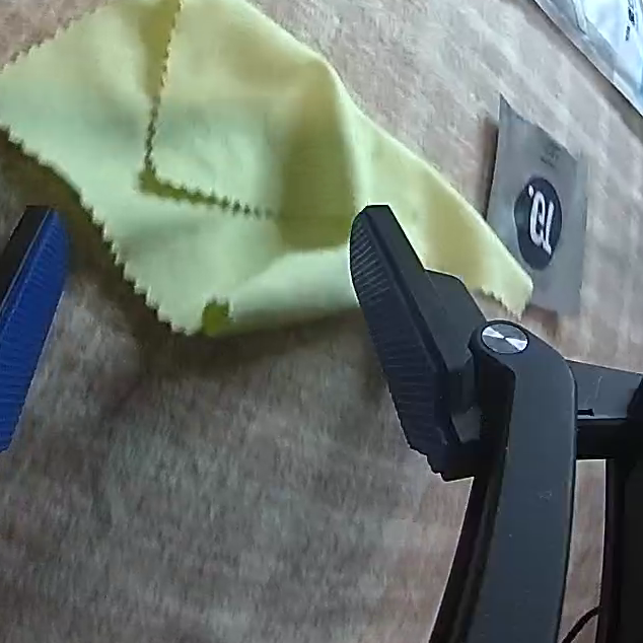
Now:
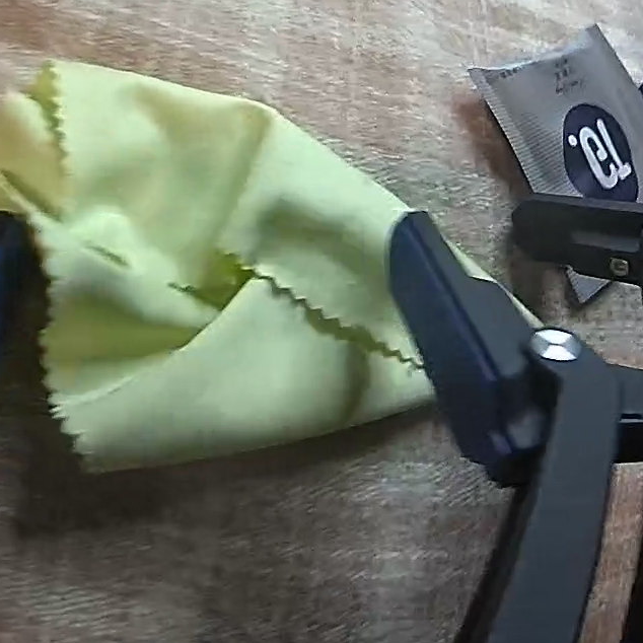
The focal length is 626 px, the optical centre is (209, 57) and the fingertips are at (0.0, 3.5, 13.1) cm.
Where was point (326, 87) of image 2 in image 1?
[362, 52]
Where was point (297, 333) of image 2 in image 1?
[318, 252]
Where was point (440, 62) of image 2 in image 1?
[439, 71]
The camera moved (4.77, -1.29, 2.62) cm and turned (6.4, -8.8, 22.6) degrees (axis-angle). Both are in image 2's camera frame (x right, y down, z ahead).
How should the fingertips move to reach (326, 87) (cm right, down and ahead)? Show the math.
Same point in image 1: (362, 52)
Lens distortion: small
With the camera's turn undone = (362, 52) rotated by (-6.4, 8.8, -22.6) degrees = (466, 41)
Disparity in x = 466 - 326 = 140 px
Pixels from centre = 466 - 209 = 257 px
Depth = (focal length * move right - pixels from centre * move ahead) / disparity = (626 * 4.77 - 257 * 2.62) / 140 = (2986.02 - 673.34) / 140 = 2312.68 / 140 = 16.5 cm
Right of the camera = (x - centre x) * depth / focal length = (326 - 209) * 16.5 / 626 = 3.1 cm
Down from the camera = (y - centre y) * depth / focal length = (87 - 57) * 16.5 / 626 = 0.8 cm
From the fingertips = (right, down, depth) - fingertips = (3.1, 0.8, 16.5) - (0.0, 3.5, 13.1) = (3.1, -2.7, 3.4) cm
Would closing now pinch that exact spot? no
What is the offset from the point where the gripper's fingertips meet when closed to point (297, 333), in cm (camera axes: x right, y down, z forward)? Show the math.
Same point in image 1: (318, 252)
Lens distortion: significant, but it mostly cancels in the depth
With the camera's turn undone = (318, 252) rotated by (-6.4, 8.8, -22.6) degrees = (513, 259)
Disparity in x = 513 - 297 = 216 px
Pixels from centre = 513 - 209 = 304 px
Depth = (focal length * move right - pixels from centre * move ahead) / disparity = (626 * 4.77 - 304 * 2.62) / 216 = (2986.02 - 796.48) / 216 = 2189.54 / 216 = 10.1 cm
Right of the camera: about 1.5 cm
Down from the camera: about 4.8 cm
From the fingertips = (right, down, depth) - fingertips = (1.5, 4.8, 10.1) - (0.0, 3.5, 13.1) = (1.5, 1.3, -3.0) cm
Would closing now pinch that exact spot? maybe
